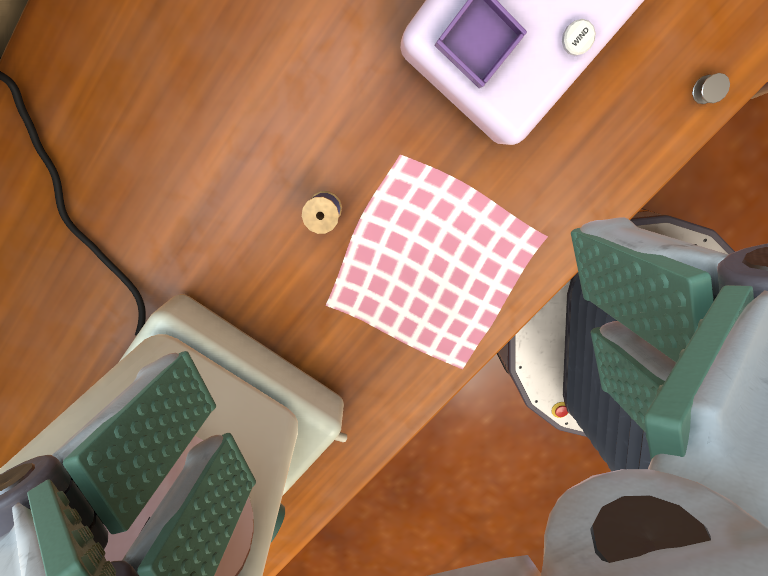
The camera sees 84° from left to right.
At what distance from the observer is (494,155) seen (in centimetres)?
37.3

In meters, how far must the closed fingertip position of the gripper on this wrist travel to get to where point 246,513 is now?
0.165

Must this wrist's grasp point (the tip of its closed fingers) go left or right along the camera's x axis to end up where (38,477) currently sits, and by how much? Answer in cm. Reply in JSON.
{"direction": "left", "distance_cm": 6.7}

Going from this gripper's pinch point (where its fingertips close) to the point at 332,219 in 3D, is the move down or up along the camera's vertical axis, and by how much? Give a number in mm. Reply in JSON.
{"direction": "up", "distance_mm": 80}

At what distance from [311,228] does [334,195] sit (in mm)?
47

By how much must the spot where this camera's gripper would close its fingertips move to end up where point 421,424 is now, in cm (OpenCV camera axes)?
(3.7, 12.5, 34.0)

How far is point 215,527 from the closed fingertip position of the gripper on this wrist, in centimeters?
6.4

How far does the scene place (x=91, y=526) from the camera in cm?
8.6

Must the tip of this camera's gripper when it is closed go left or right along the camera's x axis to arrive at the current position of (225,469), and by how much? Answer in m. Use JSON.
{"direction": "left", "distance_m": 0.051}

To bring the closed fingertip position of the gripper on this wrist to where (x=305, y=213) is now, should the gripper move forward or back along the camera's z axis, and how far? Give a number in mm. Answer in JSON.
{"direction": "forward", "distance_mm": 217}

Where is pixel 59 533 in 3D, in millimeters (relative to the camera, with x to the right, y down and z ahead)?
(-47, 35, 61)

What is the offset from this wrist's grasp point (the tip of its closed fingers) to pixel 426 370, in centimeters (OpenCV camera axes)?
(4.1, 6.2, 31.7)

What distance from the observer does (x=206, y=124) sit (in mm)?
359

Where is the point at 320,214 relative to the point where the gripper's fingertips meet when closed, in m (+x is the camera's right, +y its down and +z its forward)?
(-0.058, -0.087, 0.239)

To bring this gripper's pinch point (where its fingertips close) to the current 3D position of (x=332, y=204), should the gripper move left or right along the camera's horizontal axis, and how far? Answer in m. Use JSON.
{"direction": "left", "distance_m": 0.045}

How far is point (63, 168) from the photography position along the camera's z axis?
1.206ft

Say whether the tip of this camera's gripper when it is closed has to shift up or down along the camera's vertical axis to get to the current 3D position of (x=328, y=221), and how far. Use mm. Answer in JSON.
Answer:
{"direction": "up", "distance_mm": 78}

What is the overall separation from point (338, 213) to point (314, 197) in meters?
0.023

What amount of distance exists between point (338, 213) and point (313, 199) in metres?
0.023

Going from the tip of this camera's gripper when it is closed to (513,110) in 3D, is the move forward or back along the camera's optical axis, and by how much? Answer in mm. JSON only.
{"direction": "forward", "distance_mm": 188}
